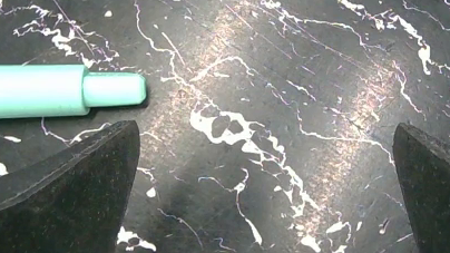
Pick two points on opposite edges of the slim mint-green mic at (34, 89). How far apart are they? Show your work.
Actual size ≈ 3.1 cm
Edges: (34, 65), (34, 116)
Size in the image = 116 - 65 = 51 px
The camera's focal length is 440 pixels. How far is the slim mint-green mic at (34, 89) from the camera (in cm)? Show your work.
Depth = focal length · actual size / size in the image = 440 · 3.1 / 51 = 26.7 cm
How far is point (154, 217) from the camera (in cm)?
28.2
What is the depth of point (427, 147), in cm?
12.0
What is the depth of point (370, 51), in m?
0.326
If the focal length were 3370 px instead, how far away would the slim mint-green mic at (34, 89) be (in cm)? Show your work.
Depth = focal length · actual size / size in the image = 3370 · 3.1 / 51 = 204.8 cm
